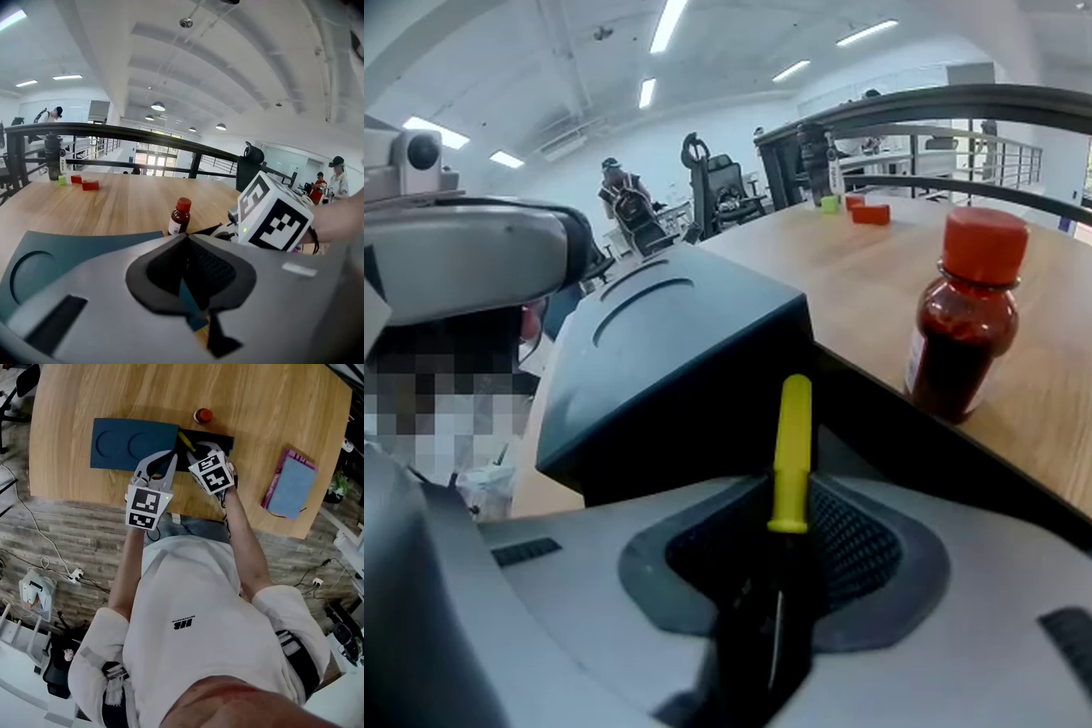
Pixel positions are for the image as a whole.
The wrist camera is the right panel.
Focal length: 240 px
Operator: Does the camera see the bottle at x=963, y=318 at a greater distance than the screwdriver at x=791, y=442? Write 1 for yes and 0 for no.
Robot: 0
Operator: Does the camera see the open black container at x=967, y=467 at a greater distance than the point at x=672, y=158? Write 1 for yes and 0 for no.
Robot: 0
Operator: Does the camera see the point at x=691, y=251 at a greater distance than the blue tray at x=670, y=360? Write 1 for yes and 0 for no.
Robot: 1
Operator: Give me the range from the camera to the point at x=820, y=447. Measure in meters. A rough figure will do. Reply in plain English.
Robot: The point at x=820, y=447 lies at roughly 0.14 m from the camera.
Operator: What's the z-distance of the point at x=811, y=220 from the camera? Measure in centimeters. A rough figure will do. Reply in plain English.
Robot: From where the picture was taken, the point at x=811, y=220 is about 43 cm away.
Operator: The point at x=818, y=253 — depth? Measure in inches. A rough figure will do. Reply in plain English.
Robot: In this image, the depth of the point at x=818, y=253 is roughly 12 in.
